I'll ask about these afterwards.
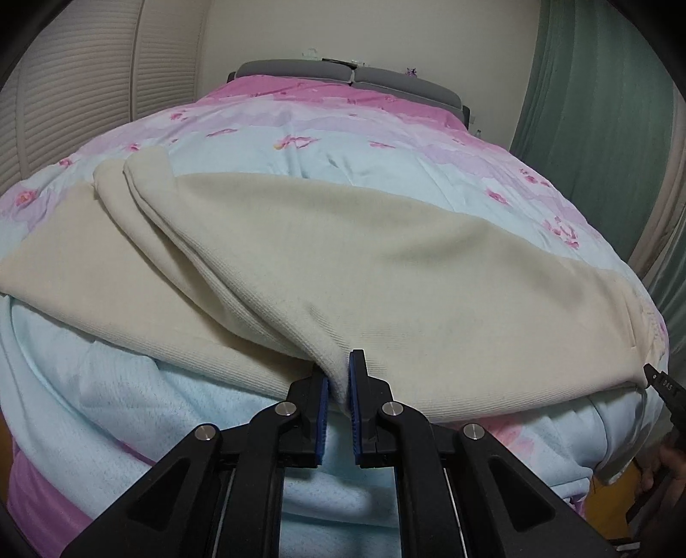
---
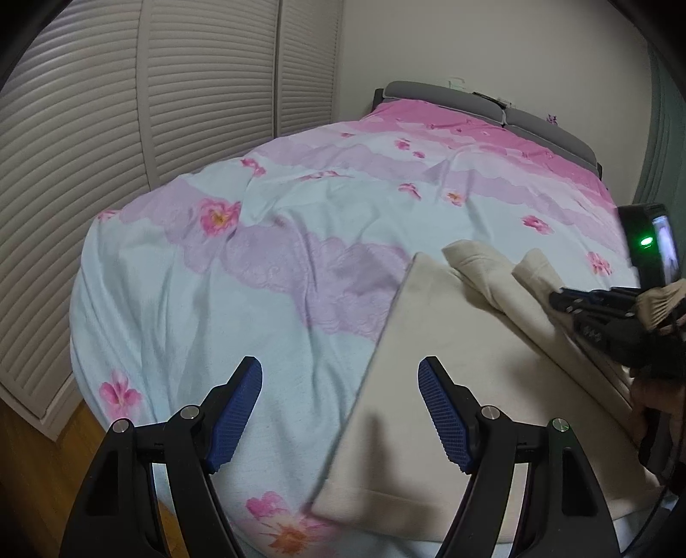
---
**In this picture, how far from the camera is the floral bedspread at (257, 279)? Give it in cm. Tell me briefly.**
Around 22.4 cm.

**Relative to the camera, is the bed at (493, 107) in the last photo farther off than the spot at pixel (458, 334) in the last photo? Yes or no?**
Yes.

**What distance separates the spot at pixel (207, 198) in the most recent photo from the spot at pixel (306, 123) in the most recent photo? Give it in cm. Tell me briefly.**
Just about 171.7 cm.

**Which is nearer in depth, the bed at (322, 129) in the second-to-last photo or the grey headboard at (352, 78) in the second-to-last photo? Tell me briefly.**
Should be the bed.

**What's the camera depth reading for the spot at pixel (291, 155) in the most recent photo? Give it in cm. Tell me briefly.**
Close to 54.7 cm.

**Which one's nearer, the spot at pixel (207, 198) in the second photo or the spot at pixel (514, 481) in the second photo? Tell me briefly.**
Should be the spot at pixel (514, 481) in the second photo.

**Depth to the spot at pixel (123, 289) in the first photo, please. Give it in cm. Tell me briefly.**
Depth: 12.4 cm.

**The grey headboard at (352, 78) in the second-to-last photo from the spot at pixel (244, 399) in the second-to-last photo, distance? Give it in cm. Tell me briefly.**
Roughly 213.5 cm.

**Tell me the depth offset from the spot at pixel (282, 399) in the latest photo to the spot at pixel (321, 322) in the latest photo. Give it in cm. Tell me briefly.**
It's 5.6 cm farther away.

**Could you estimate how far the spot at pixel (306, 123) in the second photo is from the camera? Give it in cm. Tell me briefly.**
Approximately 163.4 cm.

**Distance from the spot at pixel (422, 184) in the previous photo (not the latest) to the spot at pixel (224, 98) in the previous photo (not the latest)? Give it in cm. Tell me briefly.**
About 125.5 cm.

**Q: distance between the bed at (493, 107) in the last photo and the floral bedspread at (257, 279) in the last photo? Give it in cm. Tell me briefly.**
Looks like 206.6 cm.

